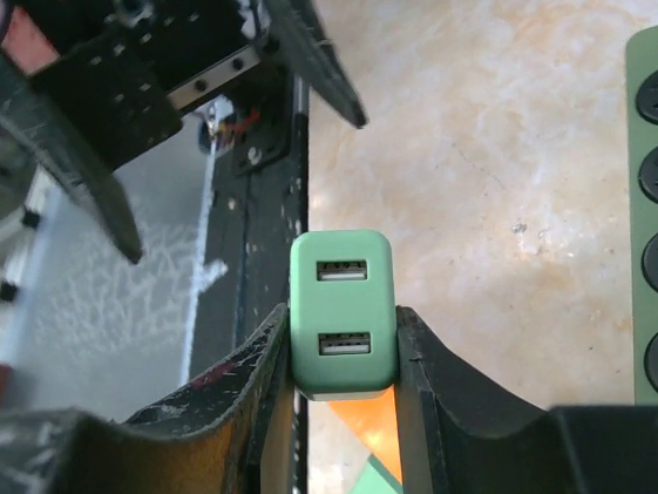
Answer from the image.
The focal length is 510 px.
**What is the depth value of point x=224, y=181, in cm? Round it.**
51 cm

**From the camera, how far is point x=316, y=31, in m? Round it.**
0.18 m

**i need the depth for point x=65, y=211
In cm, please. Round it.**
75 cm

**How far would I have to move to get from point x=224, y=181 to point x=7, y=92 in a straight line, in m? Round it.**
0.34 m

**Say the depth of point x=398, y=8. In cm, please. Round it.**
46 cm

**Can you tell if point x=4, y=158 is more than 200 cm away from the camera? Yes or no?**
Yes

